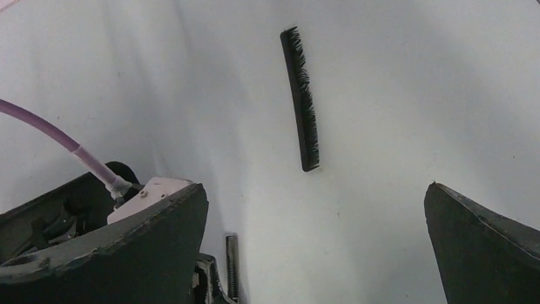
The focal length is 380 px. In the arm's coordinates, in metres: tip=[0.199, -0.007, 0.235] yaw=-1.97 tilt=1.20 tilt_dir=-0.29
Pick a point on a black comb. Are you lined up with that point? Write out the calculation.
Black comb: at (301, 100)
Where the gripper would land if it went straight down: (382, 234)
Error right in the picture ≈ -0.079 m
Error up in the picture ≈ 0.144 m
Picture right, in the arm's axes = (cos(yaw), sin(yaw)) = (cos(-1.97), sin(-1.97)) = (-0.389, -0.921)
Picture up, in the arm's axes = (-sin(yaw), cos(yaw)) = (0.921, -0.389)
Move = error right · picture right + error up · picture up = -0.079 · (-0.389, -0.921) + 0.144 · (0.921, -0.389) = (0.163, 0.017) m
Target = tip + move = (0.199, -0.007) + (0.163, 0.017) = (0.362, 0.010) m
Distance to move = √(0.163² + 0.017²) = 0.164 m
Lined up (within 0.02 m)? 0.164 ≥ 0.02, so no
